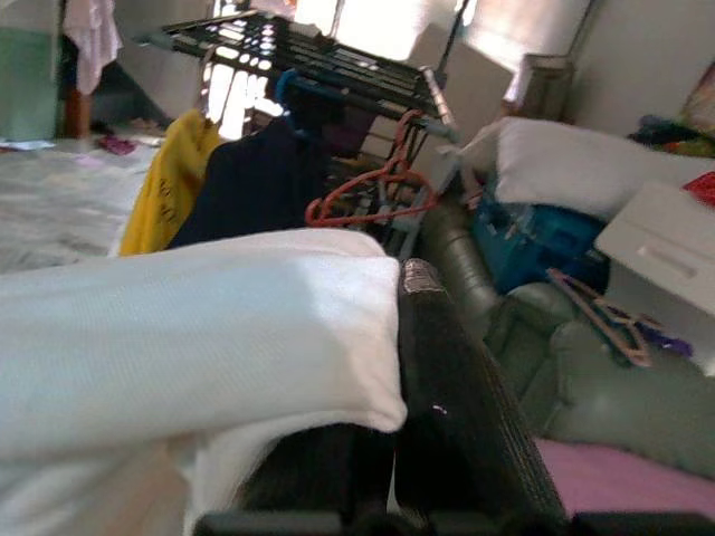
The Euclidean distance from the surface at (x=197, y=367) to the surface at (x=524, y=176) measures 106 centimetres.
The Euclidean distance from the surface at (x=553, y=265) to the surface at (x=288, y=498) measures 107 centimetres.
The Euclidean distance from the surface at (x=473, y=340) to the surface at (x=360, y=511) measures 3 centimetres.
